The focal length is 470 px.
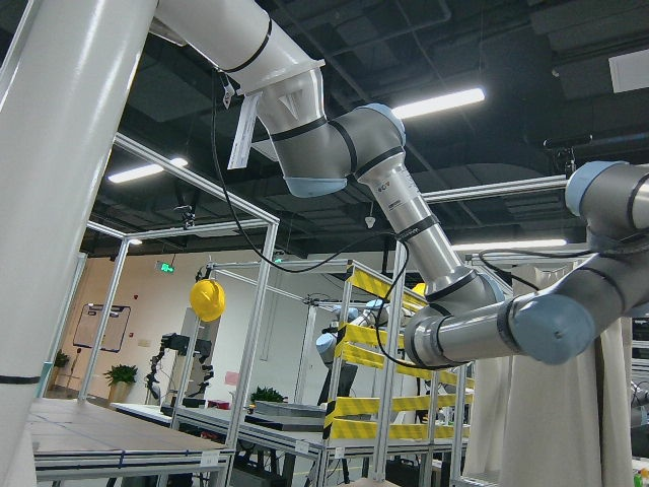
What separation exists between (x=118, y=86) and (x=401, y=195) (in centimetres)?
51.5

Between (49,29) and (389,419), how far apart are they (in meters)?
1.319

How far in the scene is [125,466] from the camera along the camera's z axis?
1.409m

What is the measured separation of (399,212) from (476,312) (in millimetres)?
262

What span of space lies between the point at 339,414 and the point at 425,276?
1.651 metres

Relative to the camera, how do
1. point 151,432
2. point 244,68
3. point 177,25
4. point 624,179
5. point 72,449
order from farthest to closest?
point 151,432 → point 72,449 → point 244,68 → point 177,25 → point 624,179

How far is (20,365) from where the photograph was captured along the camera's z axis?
1.524 ft

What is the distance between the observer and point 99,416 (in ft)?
6.597

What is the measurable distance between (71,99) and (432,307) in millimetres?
617

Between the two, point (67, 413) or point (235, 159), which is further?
point (67, 413)

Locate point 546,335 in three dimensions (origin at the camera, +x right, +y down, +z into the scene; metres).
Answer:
(0.258, 0.109, 0.549)

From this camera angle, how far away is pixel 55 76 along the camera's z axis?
0.518m

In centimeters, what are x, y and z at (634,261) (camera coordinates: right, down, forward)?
(37.9, 2.4, 57.5)

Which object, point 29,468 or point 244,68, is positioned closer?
point 29,468

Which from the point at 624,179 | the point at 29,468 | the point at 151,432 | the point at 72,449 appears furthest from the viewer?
the point at 151,432

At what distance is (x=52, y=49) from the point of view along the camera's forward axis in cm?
52.5

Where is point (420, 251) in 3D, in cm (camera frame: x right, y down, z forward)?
(17.0, 1.6, 84.5)

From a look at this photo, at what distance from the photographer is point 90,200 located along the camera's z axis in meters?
0.536

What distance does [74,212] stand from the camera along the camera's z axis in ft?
1.689

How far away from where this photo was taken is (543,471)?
1.628 m

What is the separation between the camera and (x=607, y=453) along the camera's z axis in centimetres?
149.3

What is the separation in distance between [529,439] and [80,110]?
1784 millimetres

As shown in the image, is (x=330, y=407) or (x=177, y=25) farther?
(x=330, y=407)
